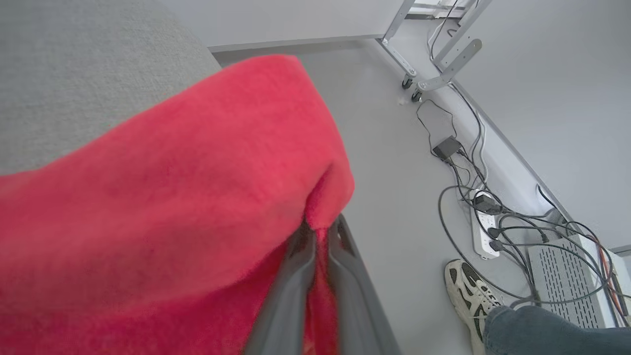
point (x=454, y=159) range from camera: 0.681m
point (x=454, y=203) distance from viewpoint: 0.603m
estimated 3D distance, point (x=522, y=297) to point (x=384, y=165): 0.433m
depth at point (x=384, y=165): 0.602m
